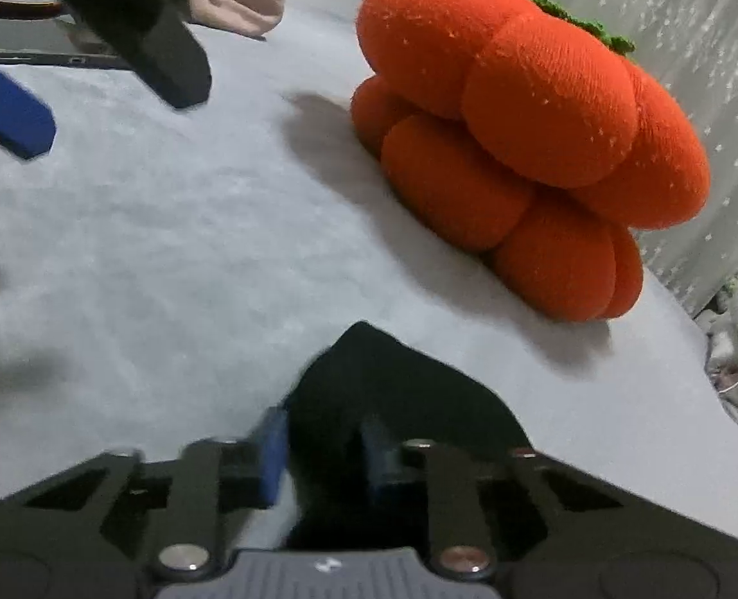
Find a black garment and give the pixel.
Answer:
(385, 386)

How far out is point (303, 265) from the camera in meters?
0.232

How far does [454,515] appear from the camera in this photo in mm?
66

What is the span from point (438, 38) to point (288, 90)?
0.702ft

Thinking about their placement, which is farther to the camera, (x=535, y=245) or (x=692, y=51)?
(x=692, y=51)

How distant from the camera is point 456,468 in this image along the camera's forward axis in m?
0.083

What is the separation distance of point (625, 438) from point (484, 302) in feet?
0.501

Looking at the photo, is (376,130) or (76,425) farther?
(376,130)

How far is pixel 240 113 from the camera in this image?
0.328 m

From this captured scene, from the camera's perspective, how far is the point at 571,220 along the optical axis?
34.3 centimetres

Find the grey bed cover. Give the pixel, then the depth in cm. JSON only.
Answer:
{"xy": [167, 239], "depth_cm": 18.7}

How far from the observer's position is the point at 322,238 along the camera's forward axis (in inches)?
10.25

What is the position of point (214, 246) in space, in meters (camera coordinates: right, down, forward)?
(-0.068, -0.023, 0.203)

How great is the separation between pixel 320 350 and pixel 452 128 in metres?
0.221

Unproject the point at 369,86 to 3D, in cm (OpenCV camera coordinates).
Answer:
(0.3, -19.3, 40.7)

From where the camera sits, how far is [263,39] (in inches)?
22.05

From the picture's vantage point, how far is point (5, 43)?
0.215 metres

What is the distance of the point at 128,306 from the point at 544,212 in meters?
0.296

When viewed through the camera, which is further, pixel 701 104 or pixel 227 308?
pixel 701 104
